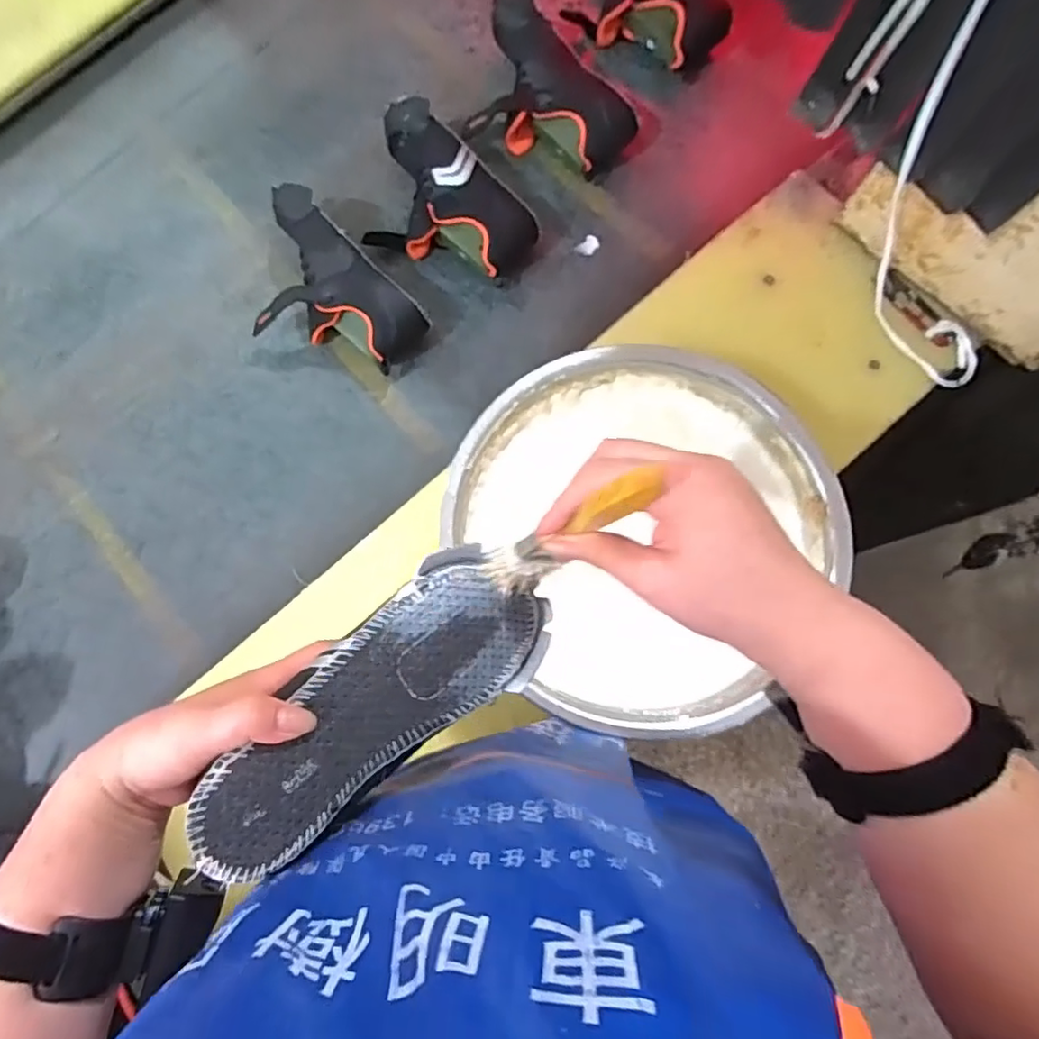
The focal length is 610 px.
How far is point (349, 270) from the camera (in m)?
0.657
